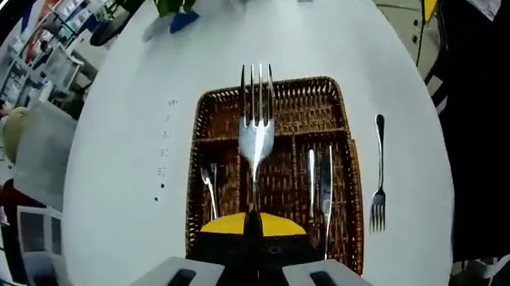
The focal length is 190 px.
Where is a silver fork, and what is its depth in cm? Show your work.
Pixel: (256, 128)
Endpoints: (239, 137), (274, 137)
Apparent size = 274 - 239 = 35 px
True size ≈ 2.5 cm
Distance = focal length * true size / apparent size = 190 * 2.5 / 35 = 13.6 cm
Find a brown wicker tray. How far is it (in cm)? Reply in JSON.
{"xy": [309, 107], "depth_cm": 33.7}
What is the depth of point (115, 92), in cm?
54.2
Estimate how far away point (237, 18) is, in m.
0.527
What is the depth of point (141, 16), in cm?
81.3
